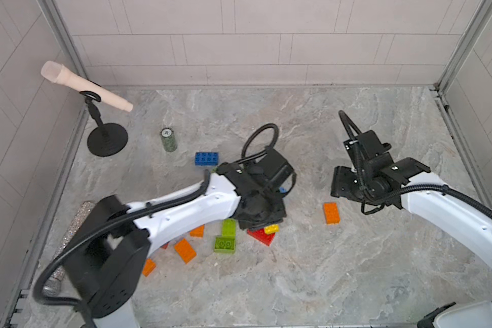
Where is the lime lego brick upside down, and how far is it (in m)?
(223, 243), 0.866 m
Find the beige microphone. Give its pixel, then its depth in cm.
(54, 70), 84.5 cm
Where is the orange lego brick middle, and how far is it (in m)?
(186, 251), 0.862 m
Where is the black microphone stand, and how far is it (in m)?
(108, 139), 1.059 m
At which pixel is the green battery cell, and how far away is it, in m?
(168, 139), 1.014 m
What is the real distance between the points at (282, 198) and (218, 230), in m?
0.216
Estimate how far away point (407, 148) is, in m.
1.062
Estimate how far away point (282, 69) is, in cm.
119.7
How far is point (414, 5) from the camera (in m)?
1.021
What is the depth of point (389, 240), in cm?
89.3
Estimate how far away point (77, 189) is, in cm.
97.1
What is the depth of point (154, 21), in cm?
106.8
